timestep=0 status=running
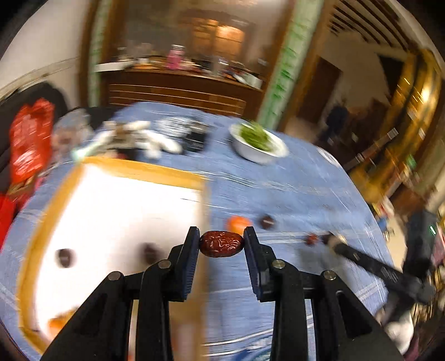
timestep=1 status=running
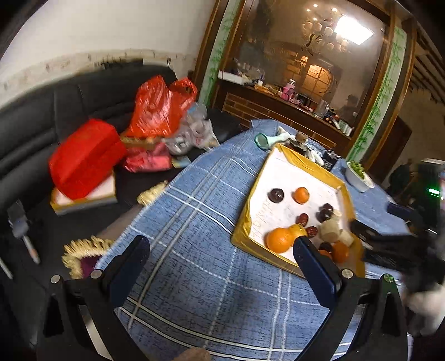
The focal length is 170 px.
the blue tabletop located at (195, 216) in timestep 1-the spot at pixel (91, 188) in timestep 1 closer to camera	The blue tabletop located at (195, 216) in timestep 1
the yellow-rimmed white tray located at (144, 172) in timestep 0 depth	0.26 m
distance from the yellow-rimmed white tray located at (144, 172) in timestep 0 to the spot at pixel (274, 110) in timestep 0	1.24 m
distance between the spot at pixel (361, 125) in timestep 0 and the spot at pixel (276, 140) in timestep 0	3.34 m
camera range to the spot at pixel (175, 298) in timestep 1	0.13 m
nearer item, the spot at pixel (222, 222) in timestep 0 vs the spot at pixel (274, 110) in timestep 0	The spot at pixel (222, 222) in timestep 0
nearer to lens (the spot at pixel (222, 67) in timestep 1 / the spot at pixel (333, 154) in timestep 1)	The spot at pixel (333, 154) in timestep 1
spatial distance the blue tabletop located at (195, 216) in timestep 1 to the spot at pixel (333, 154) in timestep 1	0.54 m
